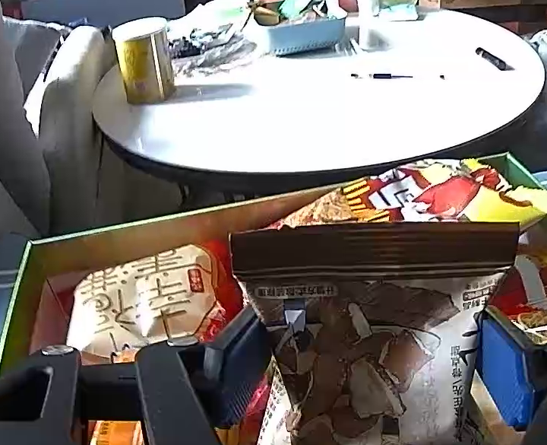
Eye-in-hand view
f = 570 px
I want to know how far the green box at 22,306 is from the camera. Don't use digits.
two hundred fifty-seven millimetres
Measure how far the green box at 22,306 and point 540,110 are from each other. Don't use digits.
seven hundred fifty-four millimetres
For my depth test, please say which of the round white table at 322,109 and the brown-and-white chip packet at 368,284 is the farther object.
the round white table
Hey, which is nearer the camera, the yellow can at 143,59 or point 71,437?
point 71,437
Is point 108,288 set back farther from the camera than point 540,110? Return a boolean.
false
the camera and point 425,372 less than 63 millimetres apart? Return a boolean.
false
